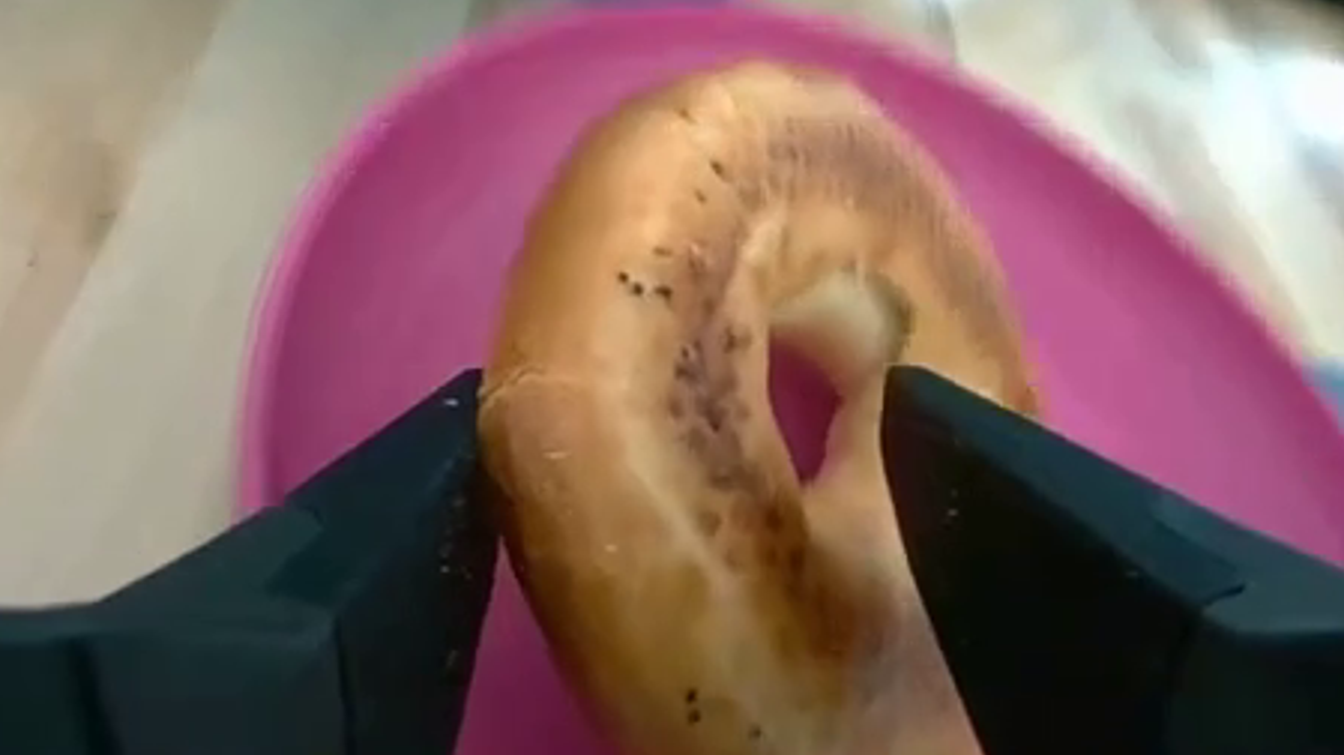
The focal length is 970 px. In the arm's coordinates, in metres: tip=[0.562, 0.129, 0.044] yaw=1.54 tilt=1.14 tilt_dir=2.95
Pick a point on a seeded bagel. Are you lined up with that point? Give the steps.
Seeded bagel: pixel (707, 381)
Spot straight below the gripper: (707, 402)
Gap right in the picture ≈ -0.005 m
Gap up in the picture ≈ -0.006 m (measured parallel to the ground, though from here the point appears above the landing spot)
Picture right, in the arm's axes = (cos(yaw), sin(yaw)) = (cos(1.54), sin(1.54)) = (0.031, 1.000)
Picture up, in the arm's axes = (-sin(yaw), cos(yaw)) = (-1.000, 0.031)
Move = gap right * picture right + gap up * picture up = -0.005 * (0.031, 1.000) + (-0.006) * (-1.000, 0.031) = (0.006, -0.005) m
Target = tip + move = (0.562, 0.129) + (0.006, -0.005) = (0.568, 0.124) m
Length of the move = sqrt(0.006^2 + (-0.005)^2) = 0.008 m
Lined up (within 0.02 m)? 0.008 < 0.02, so yes
